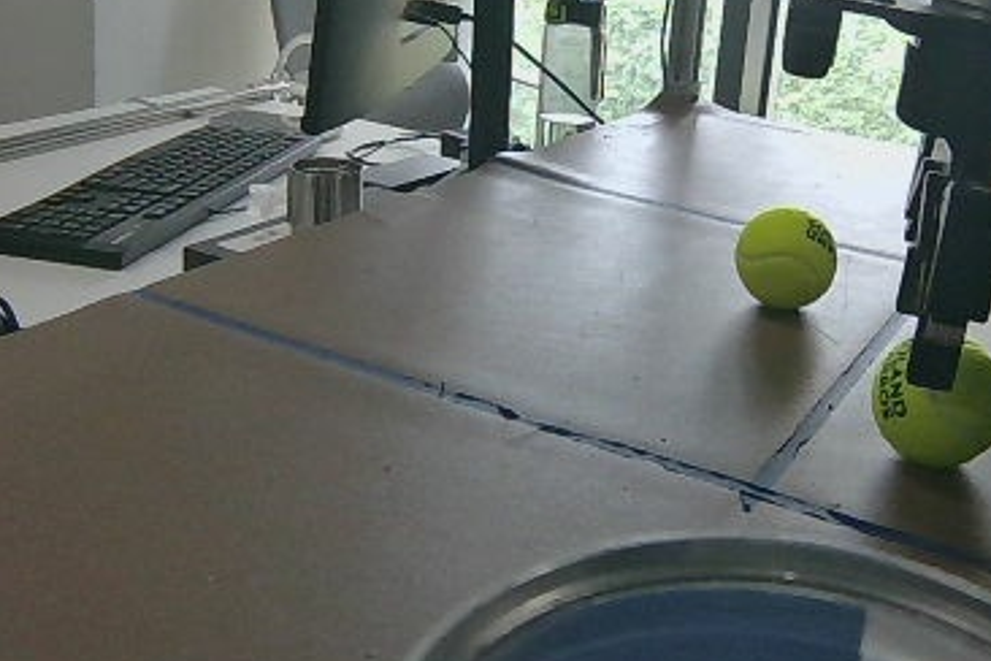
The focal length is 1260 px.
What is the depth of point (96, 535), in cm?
50.5
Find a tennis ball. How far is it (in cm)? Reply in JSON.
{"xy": [783, 253], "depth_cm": 80.2}
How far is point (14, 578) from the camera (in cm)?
47.3
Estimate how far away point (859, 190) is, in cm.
115.1
